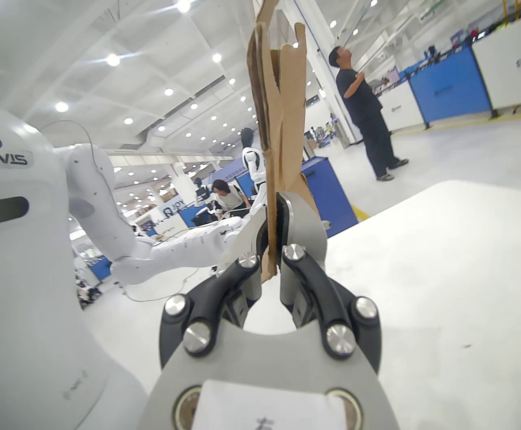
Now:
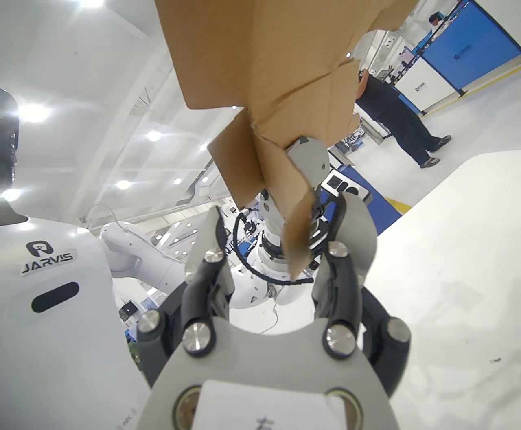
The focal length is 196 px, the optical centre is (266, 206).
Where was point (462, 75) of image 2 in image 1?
[433, 110]
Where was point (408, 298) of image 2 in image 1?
[380, 284]
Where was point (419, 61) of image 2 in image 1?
[405, 84]
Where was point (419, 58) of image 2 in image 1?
[405, 81]
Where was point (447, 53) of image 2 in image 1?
[430, 86]
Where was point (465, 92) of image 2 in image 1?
[430, 126]
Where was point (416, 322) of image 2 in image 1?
[388, 306]
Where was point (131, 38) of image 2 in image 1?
out of view
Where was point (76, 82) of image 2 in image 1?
out of view
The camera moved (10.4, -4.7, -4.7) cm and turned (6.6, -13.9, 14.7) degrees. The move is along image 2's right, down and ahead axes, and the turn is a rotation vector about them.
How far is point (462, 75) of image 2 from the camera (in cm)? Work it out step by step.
Same point in image 1: (433, 110)
Lens distortion: too large to triangulate
Depth by eye ~ 300.3 cm
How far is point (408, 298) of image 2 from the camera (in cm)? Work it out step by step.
Same point in image 1: (380, 284)
Lens distortion: small
Without the rotation = (380, 284) rotated by (-6.6, 13.9, -14.7) degrees = (491, 284)
Parallax in x = 491 - 408 = 83 px
Pixels from centre = 491 - 266 = 225 px
Depth = (focal length * move right - pixels from centre * move ahead) / parallax = (196 * 10.4 - 225 * (-4.7)) / 83 = (2038.4 - (-1057.5)) / 83 = 3095.9 / 83 = 37.3 cm
